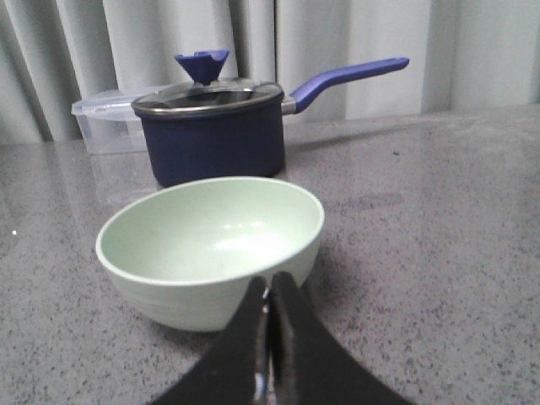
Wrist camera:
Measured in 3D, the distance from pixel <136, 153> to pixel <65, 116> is 22.6 centimetres.
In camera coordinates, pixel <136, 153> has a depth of 61.0 centimetres.
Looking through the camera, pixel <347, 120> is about 67.8 centimetres away.
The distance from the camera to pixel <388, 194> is 39.7 centimetres.
